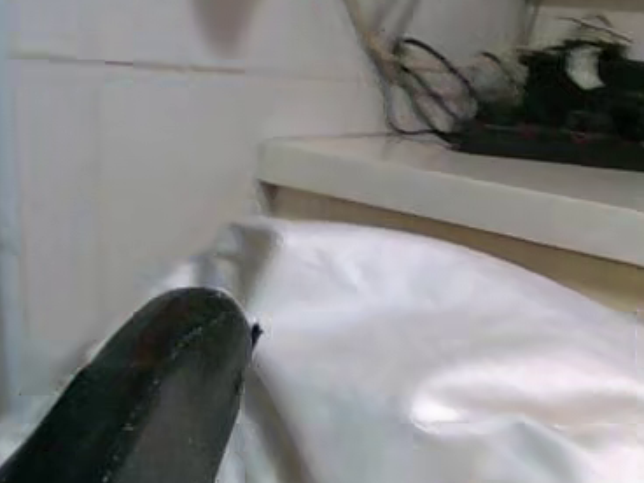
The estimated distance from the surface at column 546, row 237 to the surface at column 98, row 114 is 29.3 cm.
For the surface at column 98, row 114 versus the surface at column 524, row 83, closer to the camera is the surface at column 98, row 114.
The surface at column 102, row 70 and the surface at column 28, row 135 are 5.9 cm apart.
